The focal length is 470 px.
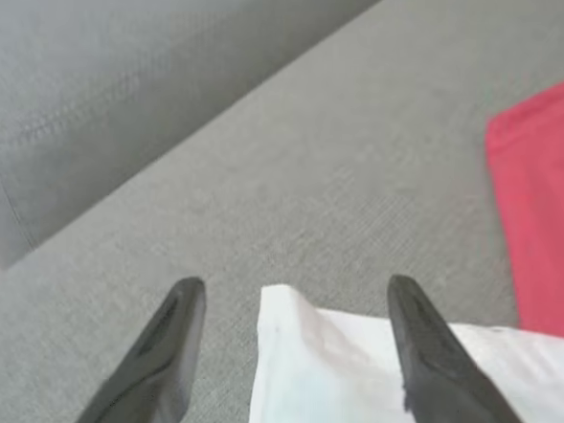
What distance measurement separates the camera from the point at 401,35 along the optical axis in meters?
0.315

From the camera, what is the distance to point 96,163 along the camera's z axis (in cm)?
36.5

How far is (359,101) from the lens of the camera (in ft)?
0.891

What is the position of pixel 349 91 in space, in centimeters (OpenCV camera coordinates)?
(4.0, -7.0, 28.1)

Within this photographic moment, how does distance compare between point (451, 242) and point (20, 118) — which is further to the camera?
point (20, 118)

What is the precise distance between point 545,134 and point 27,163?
0.332 meters

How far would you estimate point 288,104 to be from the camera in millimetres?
285

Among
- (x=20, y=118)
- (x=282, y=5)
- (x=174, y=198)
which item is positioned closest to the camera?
(x=174, y=198)

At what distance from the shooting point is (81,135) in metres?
0.356

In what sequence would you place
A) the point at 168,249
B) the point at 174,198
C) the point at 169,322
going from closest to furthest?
1. the point at 169,322
2. the point at 168,249
3. the point at 174,198

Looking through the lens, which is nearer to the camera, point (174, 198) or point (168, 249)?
point (168, 249)

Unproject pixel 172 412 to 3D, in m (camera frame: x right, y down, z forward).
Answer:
(-0.019, 0.035, 0.078)

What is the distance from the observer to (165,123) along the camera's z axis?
0.389 m

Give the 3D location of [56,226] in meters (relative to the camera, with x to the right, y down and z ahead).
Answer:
(-0.177, 0.012, 0.370)

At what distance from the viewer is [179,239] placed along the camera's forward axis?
224 mm

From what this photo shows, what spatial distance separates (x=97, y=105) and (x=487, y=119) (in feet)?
0.893

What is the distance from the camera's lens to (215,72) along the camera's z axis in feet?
1.333

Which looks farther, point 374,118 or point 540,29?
point 540,29

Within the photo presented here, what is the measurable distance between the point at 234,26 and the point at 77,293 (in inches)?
11.06

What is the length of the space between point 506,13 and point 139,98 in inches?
10.53

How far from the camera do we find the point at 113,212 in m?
0.253

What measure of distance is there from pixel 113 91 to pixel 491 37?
0.875 ft

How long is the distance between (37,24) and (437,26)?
30.1 cm
